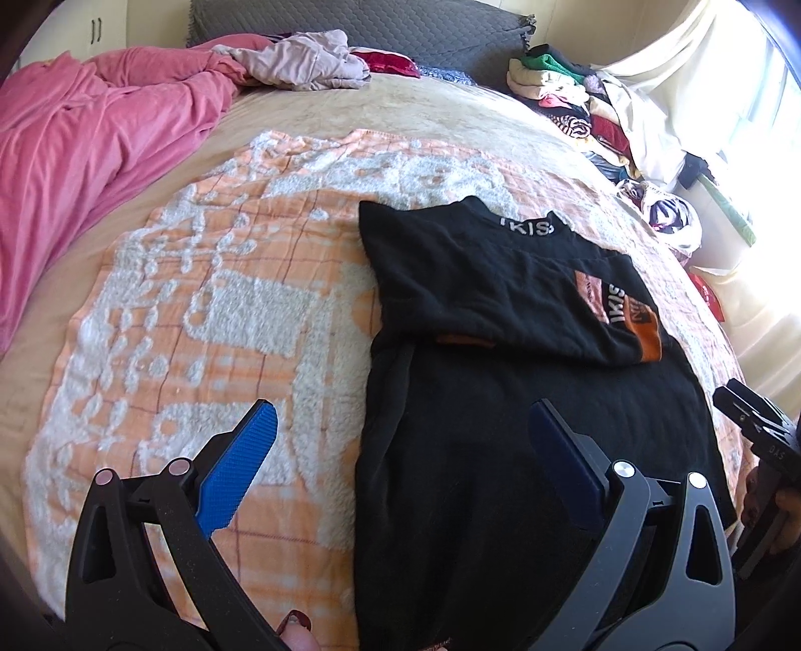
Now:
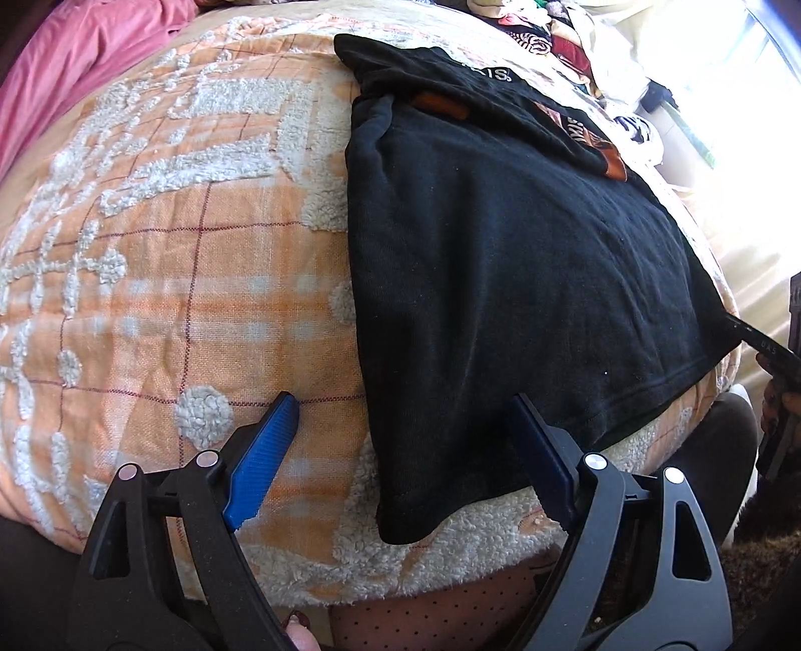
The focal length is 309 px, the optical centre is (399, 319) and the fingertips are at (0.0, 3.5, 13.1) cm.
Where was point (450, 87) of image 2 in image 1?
[479, 322]
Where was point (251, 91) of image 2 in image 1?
[266, 309]
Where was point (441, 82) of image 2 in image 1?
[470, 311]
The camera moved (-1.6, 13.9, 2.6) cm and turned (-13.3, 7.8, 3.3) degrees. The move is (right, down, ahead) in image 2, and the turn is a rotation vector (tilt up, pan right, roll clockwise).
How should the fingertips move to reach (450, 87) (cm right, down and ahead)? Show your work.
Match in image 1: (479, 322)
Lens distortion: too large to triangulate
Depth ≈ 20.0 cm
Right of the camera ≈ 4.2 cm
Down from the camera ≈ -19.1 cm
Offset = (right, down, depth) - fingertips = (4.2, -19.1, 20.0) - (0.0, 3.5, 13.1) = (4.2, -22.6, 6.9) cm
Between the fingers? no
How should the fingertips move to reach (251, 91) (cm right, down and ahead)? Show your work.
Match in image 1: (266, 309)
Lens distortion: too large to triangulate
Depth ≈ 18.5 cm
Right of the camera ≈ -12.5 cm
Down from the camera ≈ -19.2 cm
Offset = (right, down, depth) - fingertips = (-12.5, -19.2, 18.5) - (0.0, 3.5, 13.1) = (-12.5, -22.7, 5.4) cm
Between the fingers? no
